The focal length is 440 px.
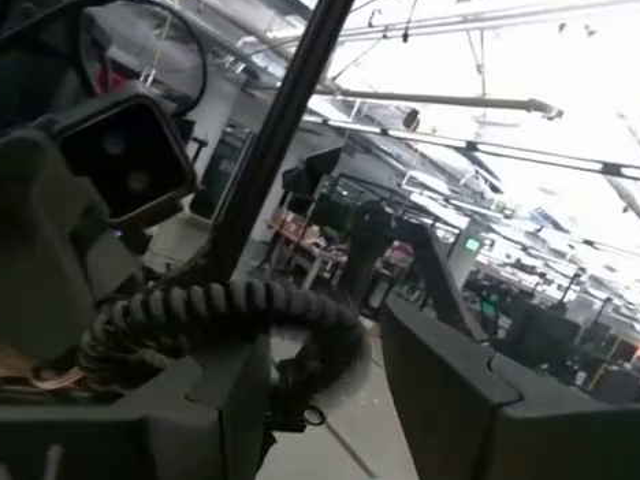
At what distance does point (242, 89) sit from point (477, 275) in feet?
11.26

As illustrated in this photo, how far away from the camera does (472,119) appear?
4.97 meters

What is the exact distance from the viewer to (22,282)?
10.7cm

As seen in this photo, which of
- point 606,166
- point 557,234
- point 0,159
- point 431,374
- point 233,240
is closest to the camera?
point 431,374

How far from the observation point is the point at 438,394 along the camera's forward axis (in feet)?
0.25

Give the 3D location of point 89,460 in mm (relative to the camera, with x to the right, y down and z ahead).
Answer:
(-19, 18, 34)

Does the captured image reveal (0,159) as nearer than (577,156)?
Yes

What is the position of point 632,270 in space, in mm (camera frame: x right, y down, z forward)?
(3182, 310, 4721)

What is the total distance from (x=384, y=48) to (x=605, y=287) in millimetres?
3354

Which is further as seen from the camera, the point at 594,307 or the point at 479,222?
the point at 479,222

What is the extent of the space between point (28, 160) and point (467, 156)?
5.45m

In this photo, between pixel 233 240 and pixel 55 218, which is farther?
pixel 233 240

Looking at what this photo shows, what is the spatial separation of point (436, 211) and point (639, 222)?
1.96 m

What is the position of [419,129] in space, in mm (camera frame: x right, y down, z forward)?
(1158, -1308, 5336)

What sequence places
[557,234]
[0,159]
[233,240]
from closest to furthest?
1. [0,159]
2. [233,240]
3. [557,234]

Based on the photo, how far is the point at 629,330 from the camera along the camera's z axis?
4.42m

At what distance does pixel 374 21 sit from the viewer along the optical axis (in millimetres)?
4411

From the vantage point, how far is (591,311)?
4631 mm

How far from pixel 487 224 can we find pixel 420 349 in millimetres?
5409

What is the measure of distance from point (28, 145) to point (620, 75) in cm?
447.6

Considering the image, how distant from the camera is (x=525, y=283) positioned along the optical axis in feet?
16.11

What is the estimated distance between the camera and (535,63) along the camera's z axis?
400.9cm

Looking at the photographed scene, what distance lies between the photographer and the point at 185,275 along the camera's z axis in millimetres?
573
